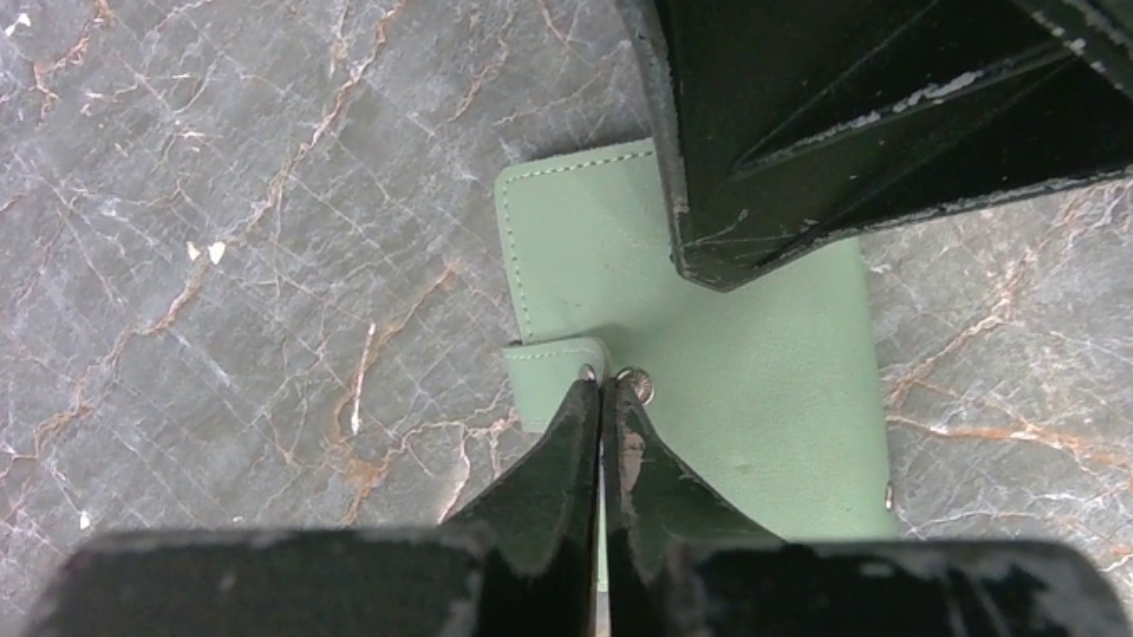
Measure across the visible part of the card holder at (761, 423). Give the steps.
Physical size ~ 8.7 cm
Opposite edges: (506, 370), (872, 325)
Apparent size = sqrt((872 - 506)**2 + (370 - 325)**2) = 369 px
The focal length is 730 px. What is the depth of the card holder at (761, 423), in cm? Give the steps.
Depth = focal length * physical size / apparent size = 730 * 8.7 / 369 = 17.2 cm
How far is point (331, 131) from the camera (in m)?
0.18
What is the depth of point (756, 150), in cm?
10.3
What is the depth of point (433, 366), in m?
0.19
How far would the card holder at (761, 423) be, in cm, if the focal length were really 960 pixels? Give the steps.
Depth = focal length * physical size / apparent size = 960 * 8.7 / 369 = 22.6 cm
